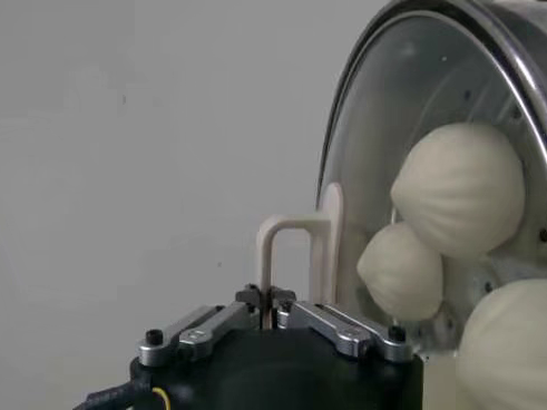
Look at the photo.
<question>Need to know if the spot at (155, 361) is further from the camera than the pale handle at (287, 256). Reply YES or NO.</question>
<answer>NO</answer>
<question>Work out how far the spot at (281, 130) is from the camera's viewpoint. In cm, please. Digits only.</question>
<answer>51.7</answer>
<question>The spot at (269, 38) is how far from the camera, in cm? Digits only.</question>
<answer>50.6</answer>
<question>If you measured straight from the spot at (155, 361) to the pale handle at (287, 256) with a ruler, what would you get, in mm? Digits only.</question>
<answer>401</answer>
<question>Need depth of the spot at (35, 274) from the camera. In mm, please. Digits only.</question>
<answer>488</answer>
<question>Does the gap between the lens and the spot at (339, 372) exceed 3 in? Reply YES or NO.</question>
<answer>YES</answer>
